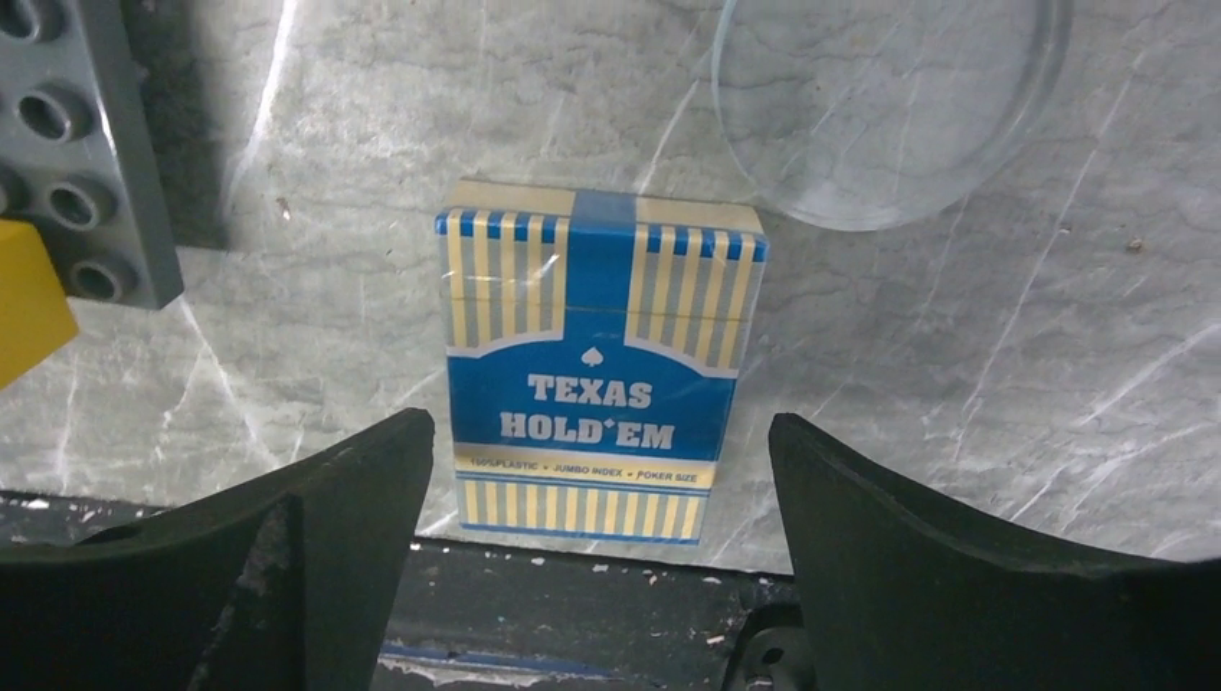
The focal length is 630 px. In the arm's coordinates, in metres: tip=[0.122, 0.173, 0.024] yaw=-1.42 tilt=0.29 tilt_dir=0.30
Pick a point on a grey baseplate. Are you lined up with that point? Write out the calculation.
Grey baseplate: at (78, 164)
Spot straight below the gripper: (597, 420)
Gap right in the picture ~ -0.091 m
Gap up in the picture ~ 0.064 m
Picture right, in the arm's axes = (cos(yaw), sin(yaw)) = (cos(-1.42), sin(-1.42)) = (0.150, -0.989)
Picture up, in the arm's axes = (-sin(yaw), cos(yaw)) = (0.989, 0.150)
Move = gap right * picture right + gap up * picture up = -0.091 * (0.150, -0.989) + 0.064 * (0.989, 0.150) = (0.050, 0.100) m
Goal = tip + move = (0.122, 0.173) + (0.050, 0.100) = (0.172, 0.273) m
Length of the move = sqrt(0.050**2 + 0.100**2) = 0.112 m
Lined up (within 0.02 m)? 0.112 >= 0.02, so no
